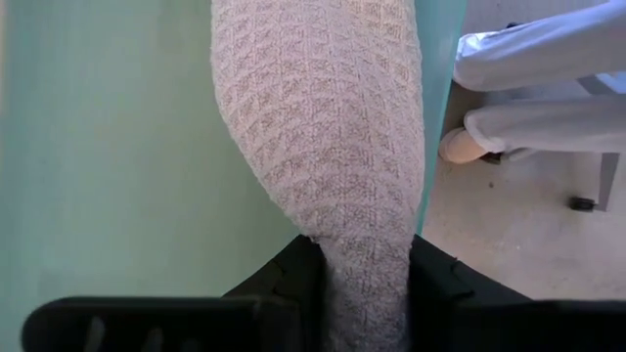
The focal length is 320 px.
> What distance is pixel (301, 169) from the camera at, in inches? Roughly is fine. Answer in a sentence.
Pixel (301, 169) appears at a camera distance of 3 inches.
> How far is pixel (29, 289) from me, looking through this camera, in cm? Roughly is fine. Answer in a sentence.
The camera sees pixel (29, 289) at a depth of 15 centimetres.
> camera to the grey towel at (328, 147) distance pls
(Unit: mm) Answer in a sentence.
From the lens, the grey towel at (328, 147) is about 83 millimetres away.
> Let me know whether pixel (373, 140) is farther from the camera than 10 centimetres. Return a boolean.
False
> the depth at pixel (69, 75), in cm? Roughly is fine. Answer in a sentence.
From where the picture was taken, pixel (69, 75) is about 14 centimetres away.
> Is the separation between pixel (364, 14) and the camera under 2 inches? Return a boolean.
False
